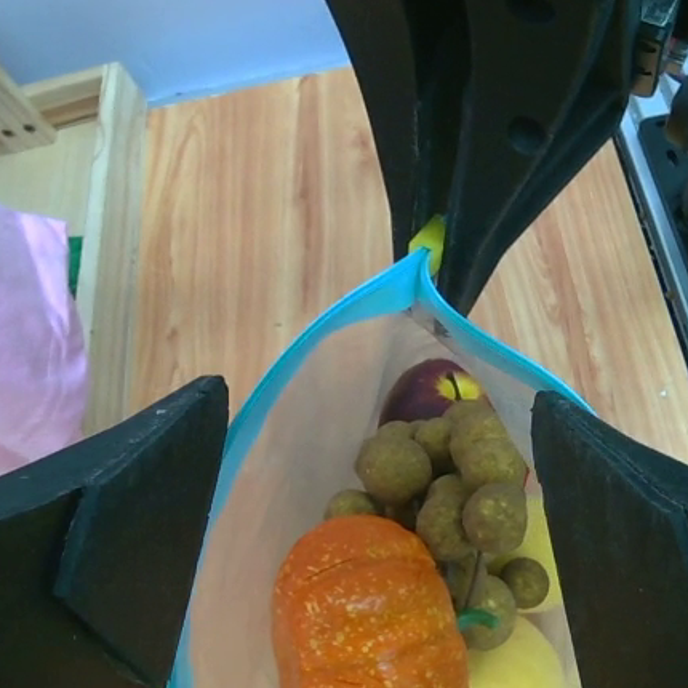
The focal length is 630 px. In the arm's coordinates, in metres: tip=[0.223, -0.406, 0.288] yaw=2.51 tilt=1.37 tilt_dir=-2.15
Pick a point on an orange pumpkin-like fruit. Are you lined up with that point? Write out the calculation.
Orange pumpkin-like fruit: at (364, 616)
Where the gripper would land if it went straight down: (432, 484)
Error right in the picture ≈ -0.014 m
Error up in the picture ≈ -0.046 m
Picture right, in the arm's axes = (cos(yaw), sin(yaw)) = (cos(2.51), sin(2.51)) = (-0.807, 0.590)
Picture up, in the arm's axes = (-sin(yaw), cos(yaw)) = (-0.590, -0.807)
Move = error right × picture right + error up × picture up = -0.014 × (-0.807, 0.590) + (-0.046) × (-0.590, -0.807) = (0.038, 0.029) m
Goal = tip + move = (0.223, -0.406) + (0.038, 0.029) = (0.261, -0.377) m
Distance to move = √(0.038² + 0.029²) = 0.048 m
Lined up (within 0.02 m)? 0.048 ≥ 0.02, so no
